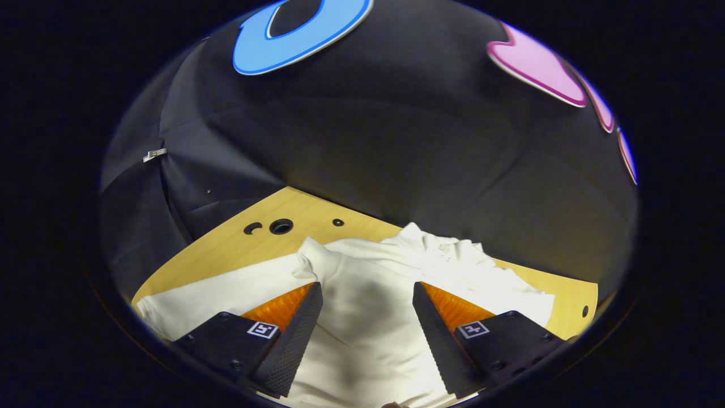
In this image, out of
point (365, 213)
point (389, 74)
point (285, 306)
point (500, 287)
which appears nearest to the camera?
point (285, 306)

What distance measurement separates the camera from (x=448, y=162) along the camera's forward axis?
20.7 centimetres

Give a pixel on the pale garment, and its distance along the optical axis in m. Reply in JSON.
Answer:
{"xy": [363, 318], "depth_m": 0.198}

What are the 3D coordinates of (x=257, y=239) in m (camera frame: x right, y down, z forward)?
(-0.223, 0.073, 0.329)

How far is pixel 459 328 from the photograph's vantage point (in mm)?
62

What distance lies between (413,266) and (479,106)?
0.910 feet

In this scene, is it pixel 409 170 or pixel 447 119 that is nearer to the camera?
pixel 447 119

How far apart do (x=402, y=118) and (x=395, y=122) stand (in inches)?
0.43

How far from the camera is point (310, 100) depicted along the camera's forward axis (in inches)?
8.38

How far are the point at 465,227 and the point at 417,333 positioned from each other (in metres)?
0.214

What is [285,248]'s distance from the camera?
12.56 inches

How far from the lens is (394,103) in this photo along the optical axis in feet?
0.576

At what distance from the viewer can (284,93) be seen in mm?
214

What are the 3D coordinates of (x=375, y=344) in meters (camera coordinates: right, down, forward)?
(0.015, 0.192, 0.165)

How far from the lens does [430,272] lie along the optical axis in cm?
26.9

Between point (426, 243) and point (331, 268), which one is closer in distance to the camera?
point (331, 268)

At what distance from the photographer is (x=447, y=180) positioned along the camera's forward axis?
0.231m

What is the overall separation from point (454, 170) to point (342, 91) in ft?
0.612
